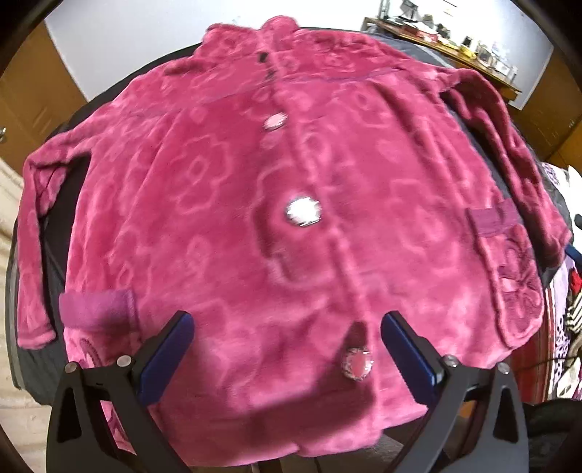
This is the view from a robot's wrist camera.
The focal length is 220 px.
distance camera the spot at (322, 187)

Looks like 15.6 centimeters.

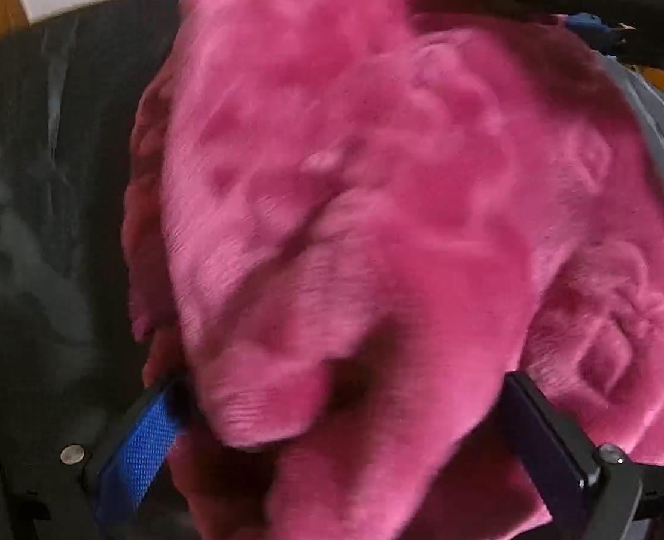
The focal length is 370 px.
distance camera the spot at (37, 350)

Looks like 13.0 centimeters.

